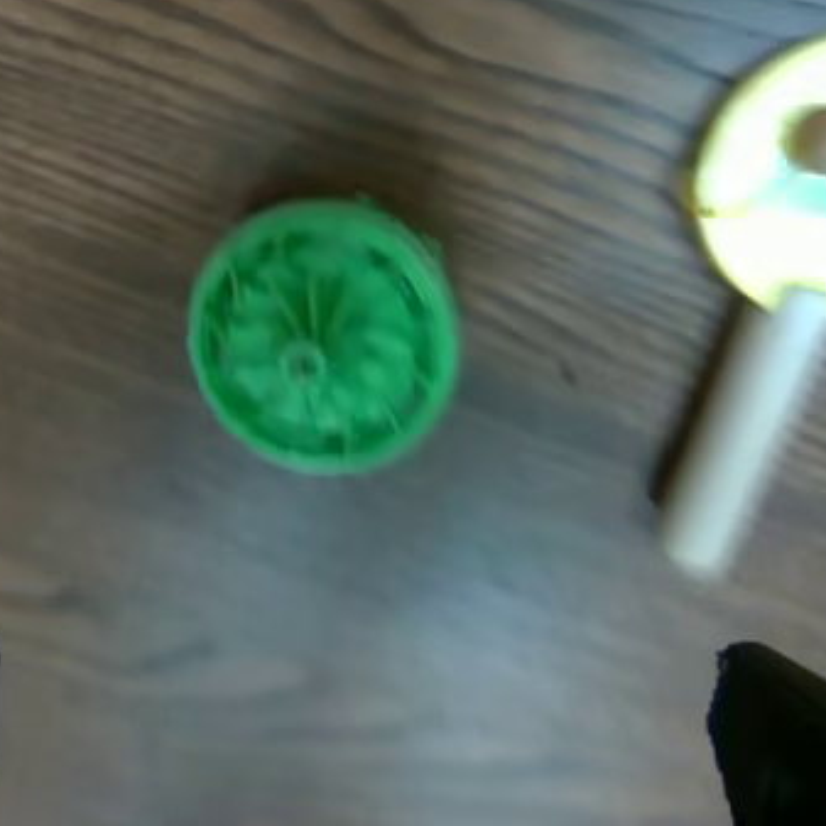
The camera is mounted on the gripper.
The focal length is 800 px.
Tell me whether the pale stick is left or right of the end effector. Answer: right
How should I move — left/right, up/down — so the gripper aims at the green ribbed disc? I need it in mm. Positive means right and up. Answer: -6, +16
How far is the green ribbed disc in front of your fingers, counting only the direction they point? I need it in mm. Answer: 64
